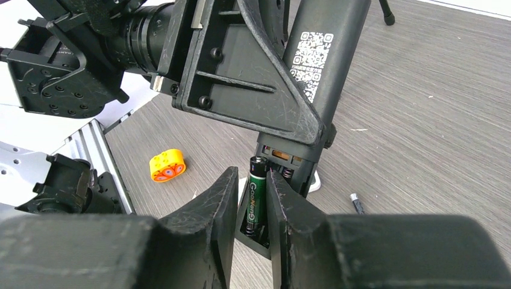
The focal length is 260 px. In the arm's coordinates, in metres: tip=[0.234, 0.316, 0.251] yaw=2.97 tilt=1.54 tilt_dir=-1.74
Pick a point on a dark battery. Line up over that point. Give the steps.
Dark battery: at (256, 208)
Where the gripper would land: (251, 174)
Offset right in the picture ≈ 0.000 m
Offset up in the picture ≈ -0.016 m
Picture right, in the arm's axes = (cos(yaw), sin(yaw)) = (cos(2.97), sin(2.97)) = (-0.985, 0.171)
Picture up, in the arm's axes = (-sin(yaw), cos(yaw)) = (-0.171, -0.985)
Move = offset right × picture right + offset up × picture up = 0.000 × (-0.985, 0.171) + (-0.016) × (-0.171, -0.985) = (0.003, 0.016) m
Goal = tip + move = (0.234, 0.316) + (0.003, 0.016) = (0.237, 0.332) m
Length of the move = √(0.003² + 0.016²) = 0.016 m
Lined up before moving (within 0.02 m)? 0.016 < 0.02, so yes
